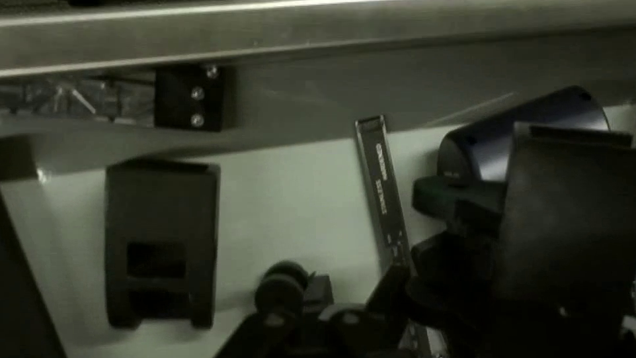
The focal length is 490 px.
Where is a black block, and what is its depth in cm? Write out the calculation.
Position in the image: (162, 243)
Edges: (160, 318), (161, 160)
Apparent size = √((161 - 160)² + (318 - 160)²) = 158 px
Real size ≈ 7.3 cm
Depth = focal length · real size / apparent size = 490 · 7.3 / 158 = 22.6 cm
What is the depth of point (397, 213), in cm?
27.1
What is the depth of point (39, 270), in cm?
24.1
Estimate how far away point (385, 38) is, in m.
0.187
